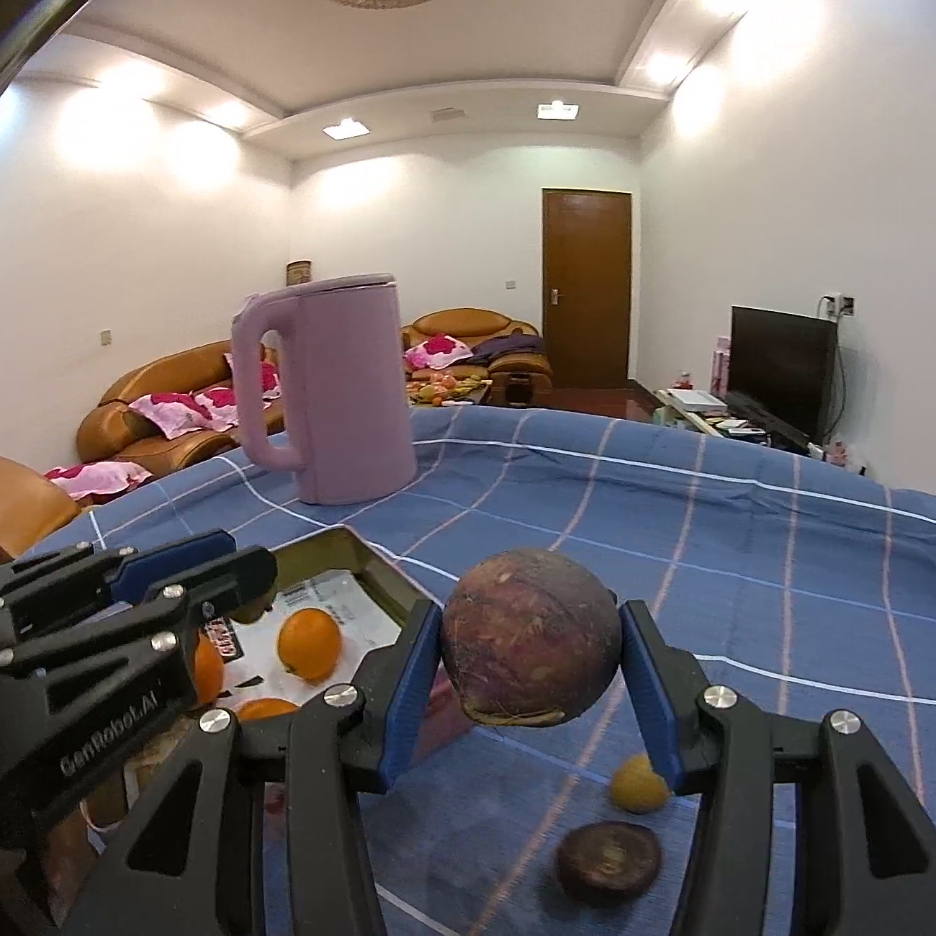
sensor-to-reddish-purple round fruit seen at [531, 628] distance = 97 mm
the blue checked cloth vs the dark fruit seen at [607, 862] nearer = The dark fruit
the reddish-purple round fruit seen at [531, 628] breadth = 45 mm
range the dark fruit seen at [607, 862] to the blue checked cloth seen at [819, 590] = 251 mm
